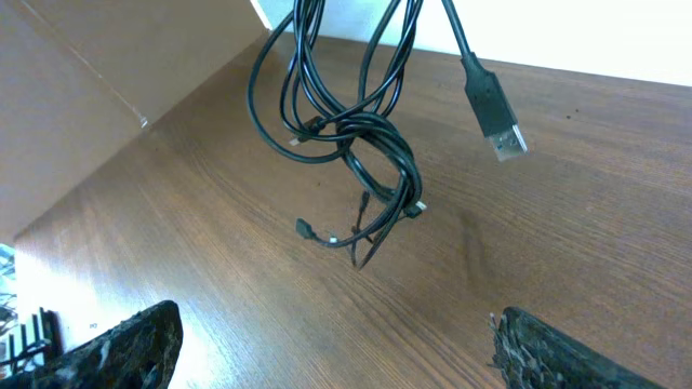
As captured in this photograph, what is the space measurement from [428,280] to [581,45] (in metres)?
0.352

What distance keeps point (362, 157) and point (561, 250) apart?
10.93 inches

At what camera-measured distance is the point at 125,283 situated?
1.760 ft

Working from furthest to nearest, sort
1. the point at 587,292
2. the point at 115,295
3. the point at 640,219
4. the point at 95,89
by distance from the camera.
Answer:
the point at 95,89 > the point at 115,295 > the point at 640,219 > the point at 587,292

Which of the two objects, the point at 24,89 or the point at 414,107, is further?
the point at 24,89

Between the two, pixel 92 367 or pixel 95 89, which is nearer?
pixel 92 367

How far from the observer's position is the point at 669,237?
11.87 inches

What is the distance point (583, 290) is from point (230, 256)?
408 millimetres

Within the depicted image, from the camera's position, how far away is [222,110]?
0.782m

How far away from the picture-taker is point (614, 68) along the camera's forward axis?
0.426m

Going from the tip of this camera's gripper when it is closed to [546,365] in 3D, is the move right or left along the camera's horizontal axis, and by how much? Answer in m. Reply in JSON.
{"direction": "right", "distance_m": 0.043}

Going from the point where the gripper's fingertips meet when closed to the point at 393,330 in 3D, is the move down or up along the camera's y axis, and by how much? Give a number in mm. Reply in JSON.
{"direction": "down", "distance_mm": 98}

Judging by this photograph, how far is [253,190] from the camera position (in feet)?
1.838

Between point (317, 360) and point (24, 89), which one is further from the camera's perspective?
point (24, 89)

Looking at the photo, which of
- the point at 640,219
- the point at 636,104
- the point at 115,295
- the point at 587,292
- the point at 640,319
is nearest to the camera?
the point at 640,319

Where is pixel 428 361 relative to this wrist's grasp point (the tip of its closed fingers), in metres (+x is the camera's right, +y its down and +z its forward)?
(0.077, 0.115, 0.217)

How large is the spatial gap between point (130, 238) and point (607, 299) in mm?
671

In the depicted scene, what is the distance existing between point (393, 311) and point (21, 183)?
852 mm

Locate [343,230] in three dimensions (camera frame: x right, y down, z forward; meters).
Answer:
(0.000, 0.046, 0.441)

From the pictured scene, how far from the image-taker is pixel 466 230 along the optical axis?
1.239 feet

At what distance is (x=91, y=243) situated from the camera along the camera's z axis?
644 mm

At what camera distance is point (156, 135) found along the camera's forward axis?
83.1cm

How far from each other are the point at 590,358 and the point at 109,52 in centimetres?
94.7

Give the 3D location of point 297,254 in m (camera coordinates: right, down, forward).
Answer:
(-0.057, 0.077, 0.444)

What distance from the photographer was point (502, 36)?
1.645ft

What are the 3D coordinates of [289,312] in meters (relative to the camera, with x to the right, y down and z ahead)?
(-0.061, 0.135, 0.397)

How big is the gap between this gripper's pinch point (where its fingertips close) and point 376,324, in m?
0.276
